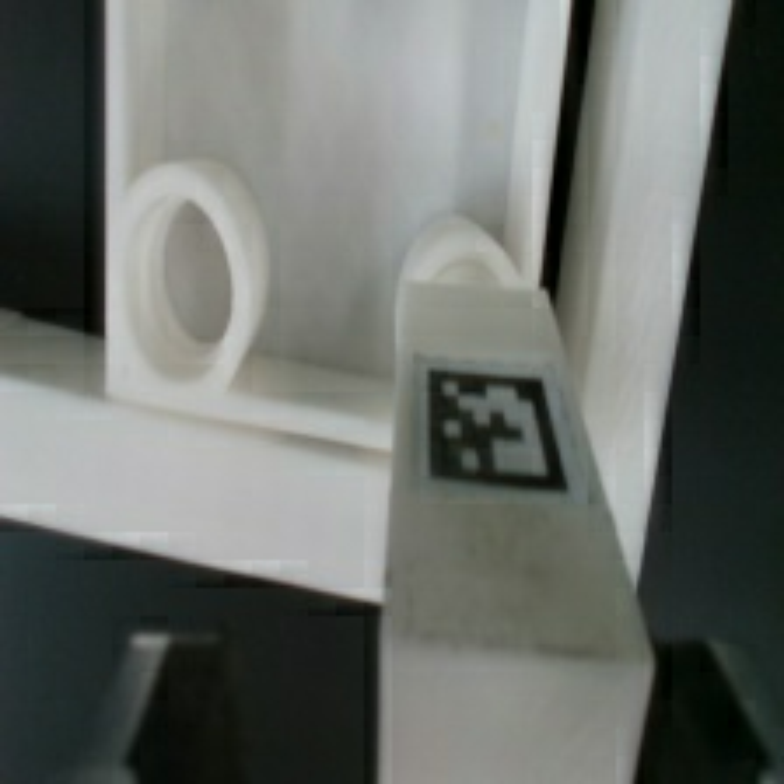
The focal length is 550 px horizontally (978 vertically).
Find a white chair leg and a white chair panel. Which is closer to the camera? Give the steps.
White chair leg: at (509, 526), depth: about 7.4 cm
White chair panel: at (299, 334), depth: about 16.1 cm
Depths: 7.4 < 16.1
Closer to the camera: white chair leg
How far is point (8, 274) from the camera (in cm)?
15.5
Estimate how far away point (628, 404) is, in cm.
13.7
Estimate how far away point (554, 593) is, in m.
0.068
